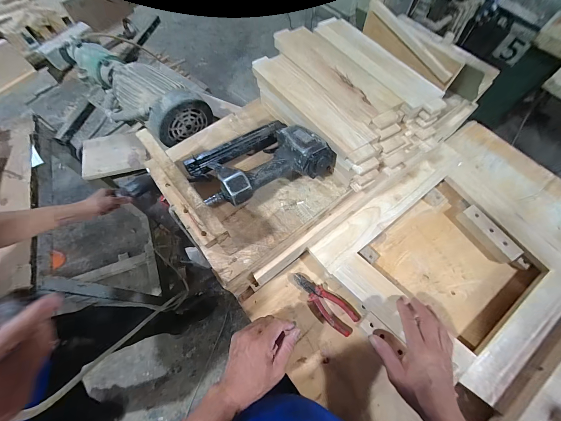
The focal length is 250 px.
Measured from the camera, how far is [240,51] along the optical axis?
2081mm

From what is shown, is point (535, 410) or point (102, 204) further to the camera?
point (102, 204)

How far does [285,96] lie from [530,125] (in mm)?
1884

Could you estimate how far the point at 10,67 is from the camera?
0.88m

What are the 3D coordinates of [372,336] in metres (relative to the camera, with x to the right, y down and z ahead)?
(0.165, 0.226, 0.440)

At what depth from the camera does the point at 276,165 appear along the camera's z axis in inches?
16.72

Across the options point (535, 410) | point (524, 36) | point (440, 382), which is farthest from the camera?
point (524, 36)

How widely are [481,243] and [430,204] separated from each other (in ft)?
0.43

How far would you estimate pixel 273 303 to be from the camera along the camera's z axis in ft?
1.73

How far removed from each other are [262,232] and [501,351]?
0.49 meters

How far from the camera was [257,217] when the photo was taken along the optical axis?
1.472 ft

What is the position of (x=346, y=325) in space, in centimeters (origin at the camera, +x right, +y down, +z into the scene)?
(13.8, 24.0, 51.1)

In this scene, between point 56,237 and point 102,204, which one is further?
point 56,237

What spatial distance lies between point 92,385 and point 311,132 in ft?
5.05

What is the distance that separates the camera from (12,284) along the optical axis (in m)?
0.59

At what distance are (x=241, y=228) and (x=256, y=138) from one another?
0.18 meters

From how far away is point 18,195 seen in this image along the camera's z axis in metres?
0.70

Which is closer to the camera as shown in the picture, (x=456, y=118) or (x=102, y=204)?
(x=456, y=118)

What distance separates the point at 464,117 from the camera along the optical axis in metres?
0.61

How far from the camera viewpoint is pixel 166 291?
4.428ft

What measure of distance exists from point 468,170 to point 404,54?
317 millimetres

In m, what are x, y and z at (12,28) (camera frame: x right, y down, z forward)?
(-0.955, -0.648, 0.876)

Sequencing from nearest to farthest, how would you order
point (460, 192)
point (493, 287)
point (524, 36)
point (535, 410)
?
point (535, 410) → point (493, 287) → point (460, 192) → point (524, 36)
